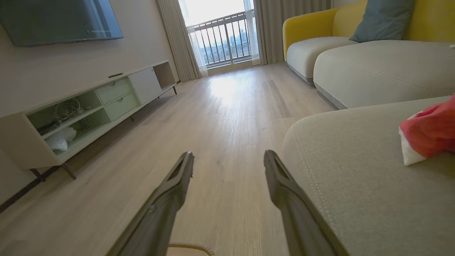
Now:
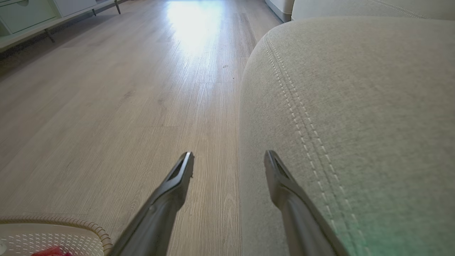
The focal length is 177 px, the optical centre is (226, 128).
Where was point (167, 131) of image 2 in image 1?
[227, 185]
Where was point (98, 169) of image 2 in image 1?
[183, 215]
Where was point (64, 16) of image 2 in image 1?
[143, 104]
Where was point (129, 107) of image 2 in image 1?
[197, 168]
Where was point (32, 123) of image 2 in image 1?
[131, 184]
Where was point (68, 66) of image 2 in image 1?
[148, 140]
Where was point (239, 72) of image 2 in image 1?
[275, 132]
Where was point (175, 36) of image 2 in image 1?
[220, 108]
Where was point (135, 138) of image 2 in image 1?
[205, 191]
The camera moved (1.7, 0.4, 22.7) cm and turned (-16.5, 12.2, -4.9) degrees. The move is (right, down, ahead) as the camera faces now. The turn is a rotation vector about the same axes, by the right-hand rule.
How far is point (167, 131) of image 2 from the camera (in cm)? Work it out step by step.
In image 1: (227, 185)
Lens distortion: small
With the camera's turn undone = (227, 185) rotated by (16.5, -12.2, 4.9) degrees = (187, 131)
Shift in x = 187 - 167 = 20 px
Pixels from centre = 187 - 226 = -39 px
Depth = (focal length * move right - pixels from centre * move ahead) / shift = (177 * 1.7 - (-39) * 22.7) / 20 = (300.9 - (-885.3)) / 20 = 1186.2 / 20 = 59.3 cm
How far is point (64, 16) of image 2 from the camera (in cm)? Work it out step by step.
In image 1: (143, 104)
Lens distortion: too large to triangulate
Estimated depth: about 125.4 cm
